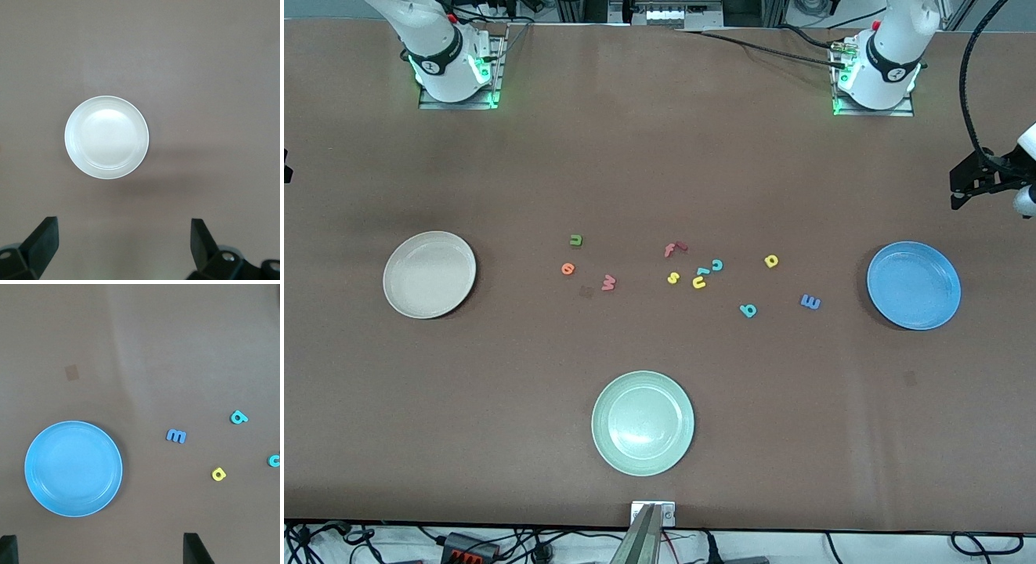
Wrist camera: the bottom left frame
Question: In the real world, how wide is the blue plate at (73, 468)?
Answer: I'd estimate 198 millimeters.

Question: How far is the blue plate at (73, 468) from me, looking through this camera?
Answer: Roughly 584 millimeters.

